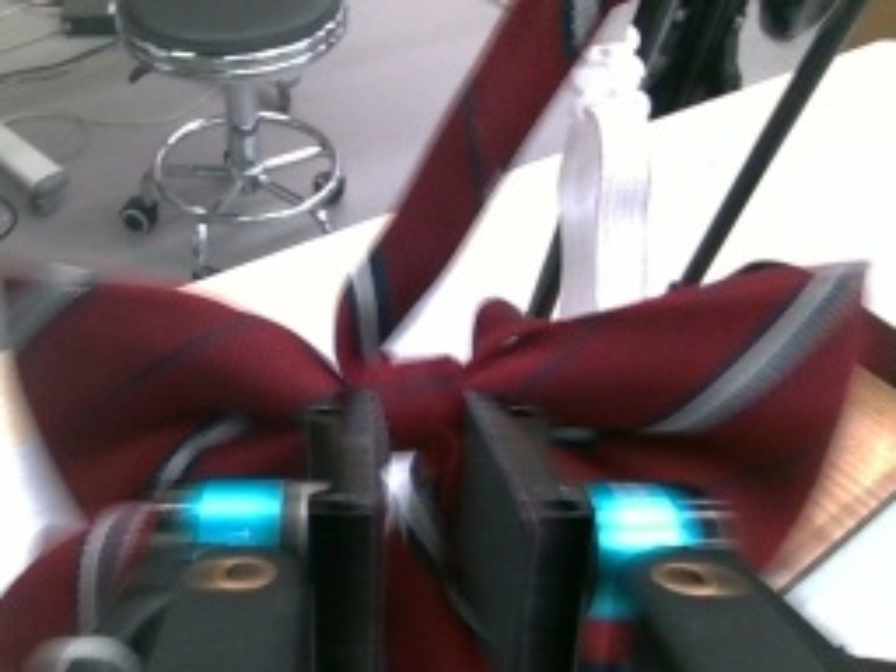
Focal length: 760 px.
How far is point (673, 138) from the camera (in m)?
0.45
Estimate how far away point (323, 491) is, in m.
0.08
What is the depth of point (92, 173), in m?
1.49
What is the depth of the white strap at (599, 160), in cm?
11.8
